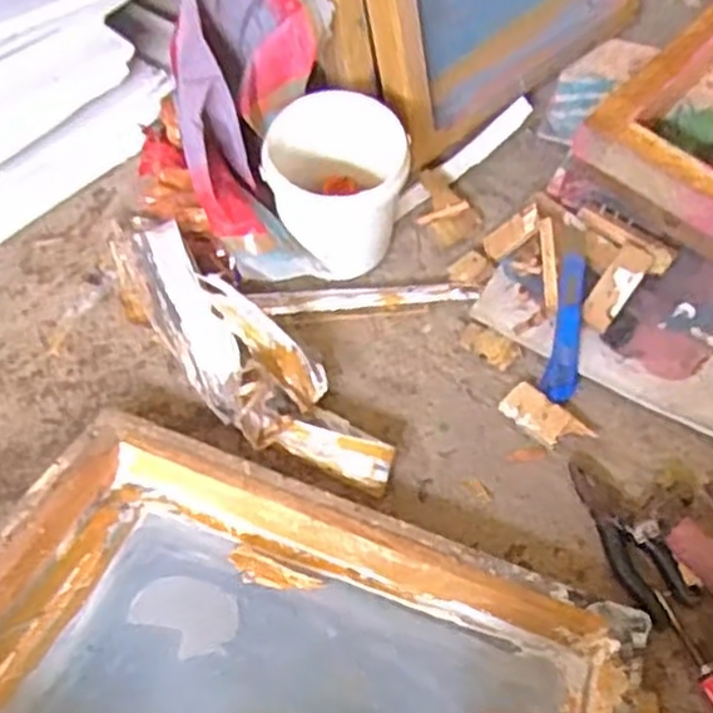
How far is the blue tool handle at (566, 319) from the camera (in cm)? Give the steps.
Edges: (580, 254), (554, 402)
True size: about 13.8 cm
Size in pixels = sqrt((580 - 554)^2 + (402 - 254)^2) = 150 px
Focal length: about 840 px
Depth = focal length * true size / size in pixels = 840 * 13.8 / 150 = 77.3 cm
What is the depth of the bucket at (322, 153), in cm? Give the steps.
Edges: (335, 89), (335, 280)
True size: about 17.6 cm
Size in pixels = 280 - 89 = 191 px
Depth = focal length * true size / size in pixels = 840 * 17.6 / 191 = 77.4 cm
